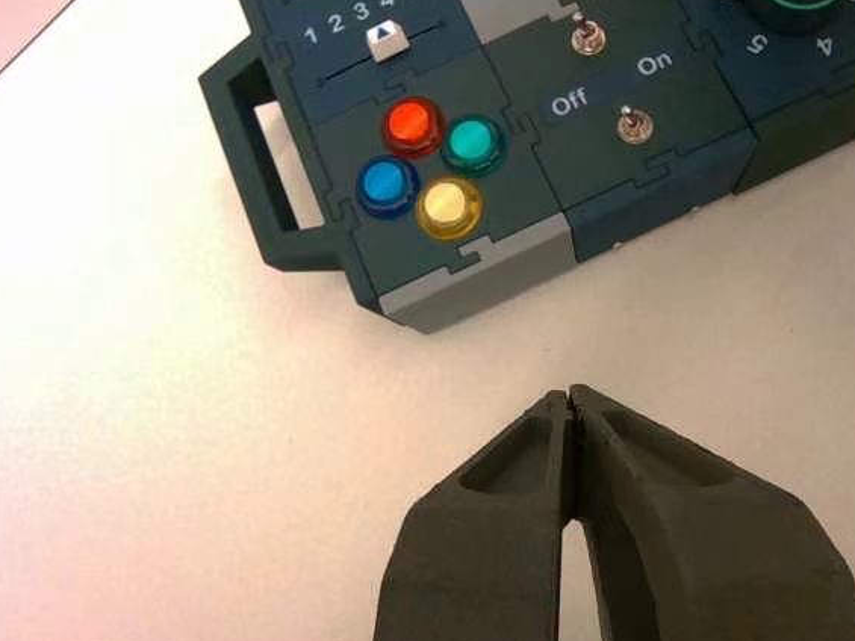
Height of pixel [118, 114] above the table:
0.0 centimeters
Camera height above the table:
39.0 centimeters
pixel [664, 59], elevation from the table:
8.5 centimeters
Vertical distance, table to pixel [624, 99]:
8.4 centimeters
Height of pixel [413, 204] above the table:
8.5 centimeters
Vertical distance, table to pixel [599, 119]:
8.4 centimeters
